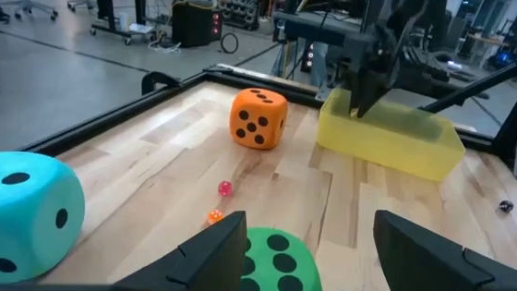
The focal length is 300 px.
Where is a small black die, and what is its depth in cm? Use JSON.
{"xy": [506, 206], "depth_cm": 48.0}
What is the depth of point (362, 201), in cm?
43.4
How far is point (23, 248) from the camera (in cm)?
22.5
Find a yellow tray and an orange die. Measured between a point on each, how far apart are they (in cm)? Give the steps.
Yellow tray: pixel (401, 138), depth ≈ 50.3 cm
Orange die: pixel (259, 105), depth ≈ 47.4 cm
Gap in the image plane ≈ 24.0 cm
Depth gap = 50.3 − 47.4 = 2.9 cm
Distance = √(gap in the image plane² + depth gap²) = √(24.0² + 2.9²) = 24.2 cm
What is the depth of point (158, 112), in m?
0.560
